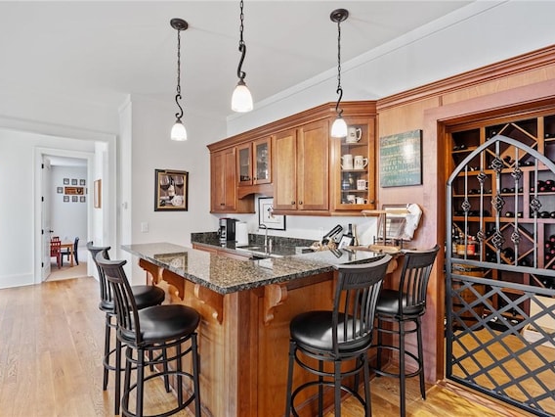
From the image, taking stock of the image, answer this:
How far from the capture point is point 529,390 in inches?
92.3

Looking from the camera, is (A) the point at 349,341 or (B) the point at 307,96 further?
(B) the point at 307,96

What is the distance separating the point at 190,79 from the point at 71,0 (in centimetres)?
145

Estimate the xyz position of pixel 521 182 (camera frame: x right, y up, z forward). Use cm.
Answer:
(253, 27, 323)

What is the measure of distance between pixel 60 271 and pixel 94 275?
1.21m

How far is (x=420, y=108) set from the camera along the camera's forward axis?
2.54 m

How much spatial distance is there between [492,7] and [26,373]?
183 inches

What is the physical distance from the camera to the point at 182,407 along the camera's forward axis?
1715 mm

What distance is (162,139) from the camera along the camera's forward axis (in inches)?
168

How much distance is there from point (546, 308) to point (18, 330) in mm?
4937

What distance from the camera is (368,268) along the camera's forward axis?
58.7 inches

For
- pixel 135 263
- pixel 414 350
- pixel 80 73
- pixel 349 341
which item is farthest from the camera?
pixel 135 263

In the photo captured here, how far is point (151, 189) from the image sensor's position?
165 inches

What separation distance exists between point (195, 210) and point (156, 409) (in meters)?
2.88

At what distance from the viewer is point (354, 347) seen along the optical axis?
1585 mm

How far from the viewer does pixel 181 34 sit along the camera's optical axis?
106 inches

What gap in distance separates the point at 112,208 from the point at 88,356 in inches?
94.0

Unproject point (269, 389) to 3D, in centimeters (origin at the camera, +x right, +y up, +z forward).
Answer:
(-5, -105, 180)

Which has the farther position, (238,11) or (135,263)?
(135,263)

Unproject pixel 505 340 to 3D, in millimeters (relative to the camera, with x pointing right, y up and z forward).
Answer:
(2363, -1362, 3227)

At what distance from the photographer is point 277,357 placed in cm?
184

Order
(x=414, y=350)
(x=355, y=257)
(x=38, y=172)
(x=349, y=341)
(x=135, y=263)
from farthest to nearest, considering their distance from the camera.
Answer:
1. (x=38, y=172)
2. (x=135, y=263)
3. (x=414, y=350)
4. (x=355, y=257)
5. (x=349, y=341)

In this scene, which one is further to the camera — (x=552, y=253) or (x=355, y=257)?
(x=552, y=253)
